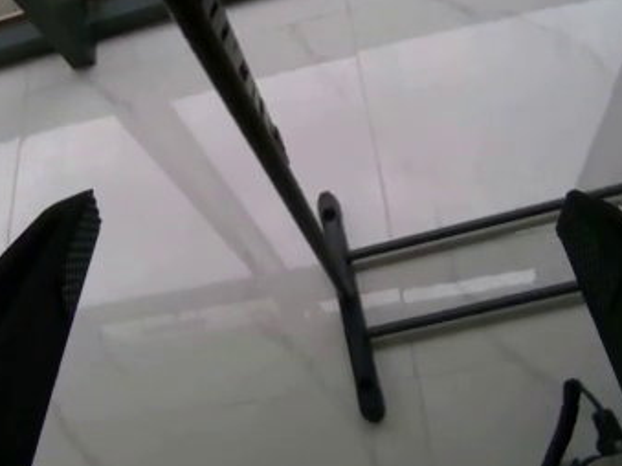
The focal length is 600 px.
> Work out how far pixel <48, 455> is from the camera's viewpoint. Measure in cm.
101.2 cm
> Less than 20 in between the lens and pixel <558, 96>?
no
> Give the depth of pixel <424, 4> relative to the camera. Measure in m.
1.245 m
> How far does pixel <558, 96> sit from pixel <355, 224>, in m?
0.440 m
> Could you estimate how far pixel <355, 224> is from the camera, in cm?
108.4 cm
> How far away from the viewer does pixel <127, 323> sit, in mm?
1088 mm
